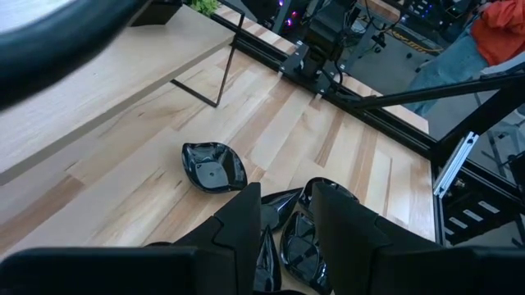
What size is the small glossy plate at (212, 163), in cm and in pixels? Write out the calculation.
True span ≈ 8.2 cm
Opposite edges: (184, 167), (243, 167)
Apparent span = 243 - 184 = 59 px
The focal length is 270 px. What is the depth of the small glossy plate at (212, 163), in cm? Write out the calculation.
Depth = focal length · true span / apparent span = 270 · 8.2 / 59 = 37.5 cm
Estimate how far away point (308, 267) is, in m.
0.328
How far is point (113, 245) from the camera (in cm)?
29.3
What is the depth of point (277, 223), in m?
0.369
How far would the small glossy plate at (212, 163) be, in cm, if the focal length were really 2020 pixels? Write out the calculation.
Depth = focal length · true span / apparent span = 2020 · 8.2 / 59 = 280.7 cm
